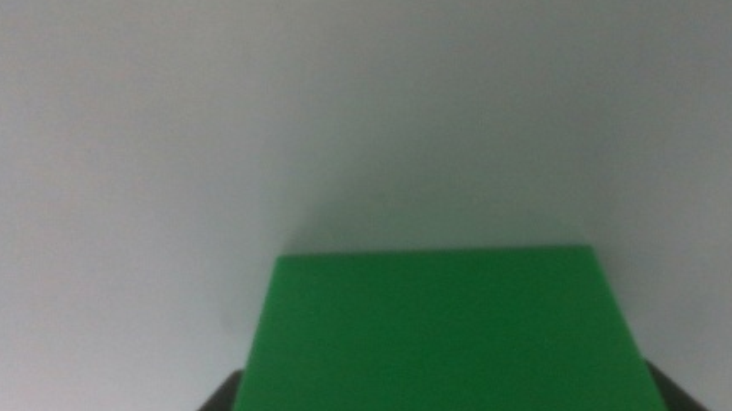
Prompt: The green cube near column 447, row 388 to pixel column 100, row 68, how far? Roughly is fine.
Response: 66 millimetres.

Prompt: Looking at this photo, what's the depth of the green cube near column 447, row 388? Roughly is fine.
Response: 96 millimetres.

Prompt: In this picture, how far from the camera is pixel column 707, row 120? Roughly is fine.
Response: 108 millimetres.

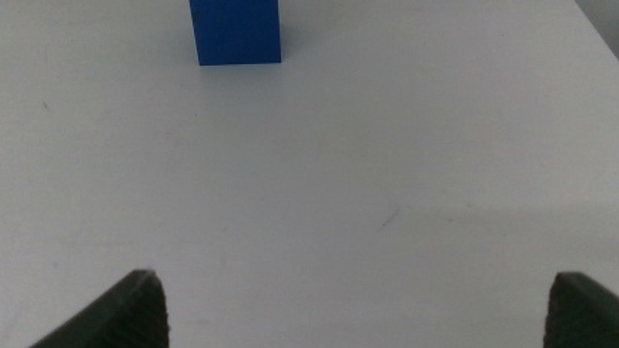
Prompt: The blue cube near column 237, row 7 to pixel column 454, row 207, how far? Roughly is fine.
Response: 170 millimetres.

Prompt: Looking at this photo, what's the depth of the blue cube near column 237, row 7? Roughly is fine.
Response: 368 millimetres.

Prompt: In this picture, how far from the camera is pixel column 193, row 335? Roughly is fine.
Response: 249 millimetres.

